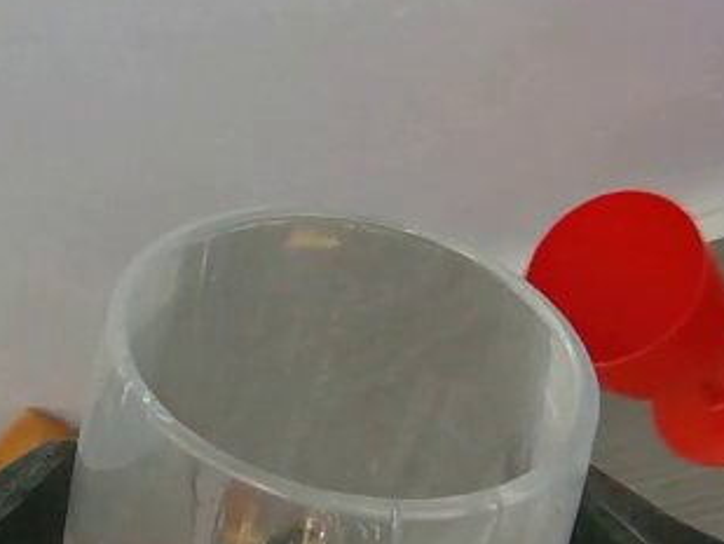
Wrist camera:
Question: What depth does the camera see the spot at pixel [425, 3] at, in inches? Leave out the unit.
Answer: 17.8

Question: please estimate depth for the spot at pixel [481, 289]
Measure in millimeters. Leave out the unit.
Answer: 140

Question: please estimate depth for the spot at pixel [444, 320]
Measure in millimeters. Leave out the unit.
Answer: 145

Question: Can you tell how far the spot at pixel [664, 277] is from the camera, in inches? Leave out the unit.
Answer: 17.3

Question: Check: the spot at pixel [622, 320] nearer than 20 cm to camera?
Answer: no

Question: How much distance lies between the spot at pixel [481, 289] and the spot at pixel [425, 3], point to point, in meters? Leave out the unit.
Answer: 0.338

